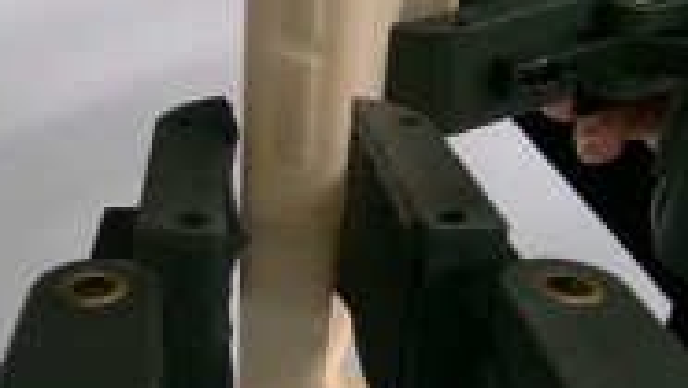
**Question:** Checking: how far is pixel x=338, y=245 from my camera right now? Spell it out.
**Answer:** Ten centimetres.

**Question:** Please identify which of pixel x=445, y=315 and pixel x=9, y=105 is nearest the camera.
**Answer:** Pixel x=445, y=315.

**Question:** Estimate depth: pixel x=264, y=90. Spell it out.
**Answer:** Nine centimetres.

**Question:** What is the direct line distance between pixel x=264, y=90 and pixel x=53, y=208? Spell it out.
**Answer:** Twenty-two centimetres.

**Question:** Please determine whether pixel x=375, y=323 is closer to the camera than pixel x=53, y=208.
**Answer:** Yep.

**Question:** Depth reading at pixel x=638, y=27? Spell it out.
**Answer:** Sixteen centimetres.

**Question:** how far is it pixel x=445, y=315 to pixel x=9, y=105
Spell it out.
**Answer:** Twenty-six centimetres.

